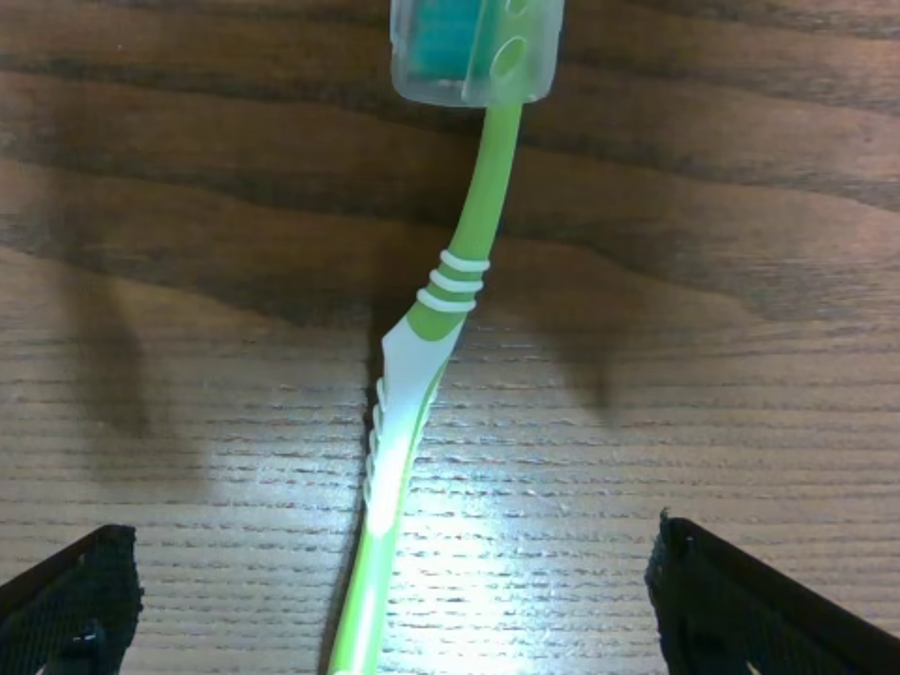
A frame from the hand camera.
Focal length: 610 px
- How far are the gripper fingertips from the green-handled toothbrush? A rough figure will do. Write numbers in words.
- eight centimetres
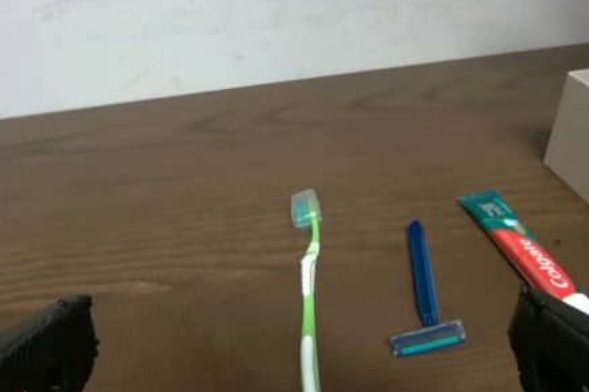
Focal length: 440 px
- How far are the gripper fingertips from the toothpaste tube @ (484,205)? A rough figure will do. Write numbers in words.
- thirty centimetres
